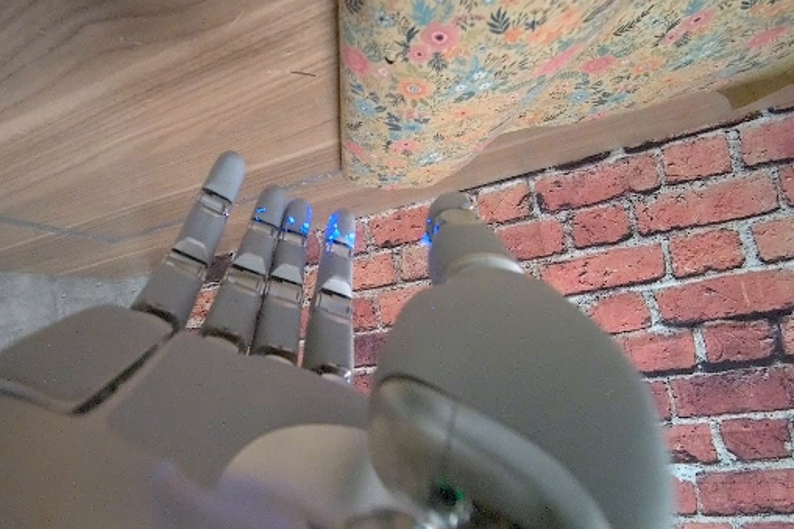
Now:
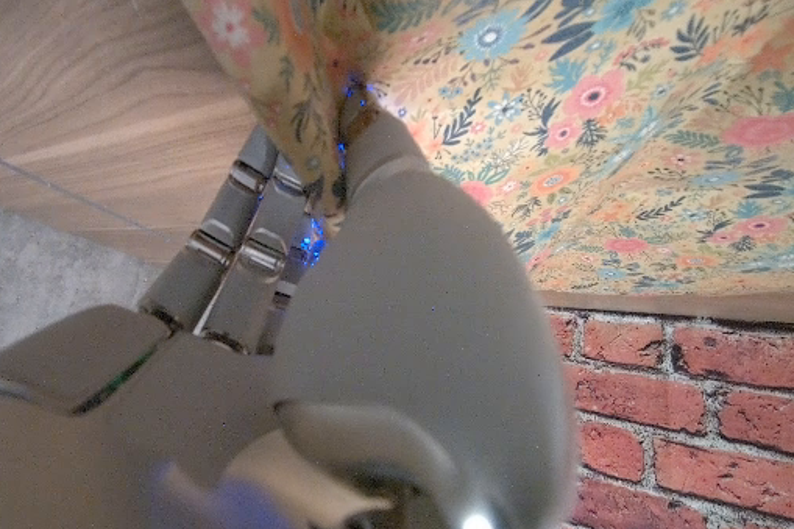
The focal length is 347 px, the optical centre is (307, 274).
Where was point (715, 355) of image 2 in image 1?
[562, 192]
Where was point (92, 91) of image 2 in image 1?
[17, 62]
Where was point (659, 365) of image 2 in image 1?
[531, 212]
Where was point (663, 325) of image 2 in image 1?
[528, 181]
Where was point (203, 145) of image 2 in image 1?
[146, 104]
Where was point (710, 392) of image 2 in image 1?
[564, 219]
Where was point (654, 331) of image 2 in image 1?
[523, 188]
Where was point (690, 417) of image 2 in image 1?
[556, 242]
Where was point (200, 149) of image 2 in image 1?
[142, 109]
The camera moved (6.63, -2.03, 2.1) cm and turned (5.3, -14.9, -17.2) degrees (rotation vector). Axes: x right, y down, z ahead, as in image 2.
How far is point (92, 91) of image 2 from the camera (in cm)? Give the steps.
Same point in image 1: (17, 62)
Lens distortion: small, but non-square pixels can throw off triangulation
Estimated depth ≈ 22.5 cm
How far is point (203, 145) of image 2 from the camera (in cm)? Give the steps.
Same point in image 1: (146, 104)
Lens distortion: small, but non-square pixels can throw off triangulation
Estimated depth ≈ 26.6 cm
